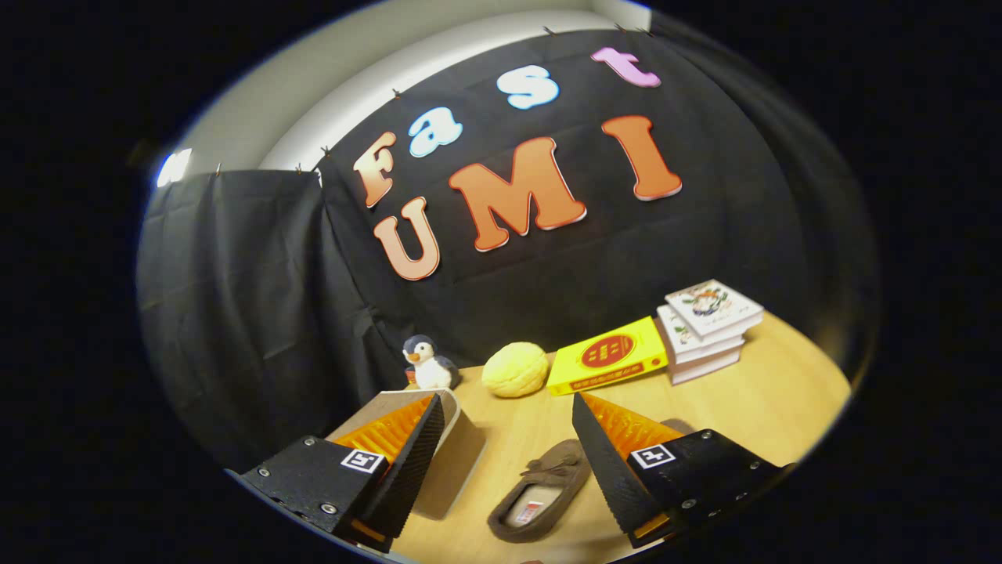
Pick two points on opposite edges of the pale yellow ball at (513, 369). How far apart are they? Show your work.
Actual span ≈ 15.3 cm
Edges: (483, 369), (547, 369)
Apparent span = 547 - 483 = 64 px
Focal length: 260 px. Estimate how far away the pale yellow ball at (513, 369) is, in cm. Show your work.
Depth = focal length × actual span / apparent span = 260 × 15.3 / 64 = 62.2 cm
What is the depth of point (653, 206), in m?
0.64
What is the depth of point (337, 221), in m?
1.09
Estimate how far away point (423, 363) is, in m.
0.71
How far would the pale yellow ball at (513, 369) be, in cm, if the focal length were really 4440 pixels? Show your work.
Depth = focal length × actual span / apparent span = 4440 × 15.3 / 64 = 1061.4 cm
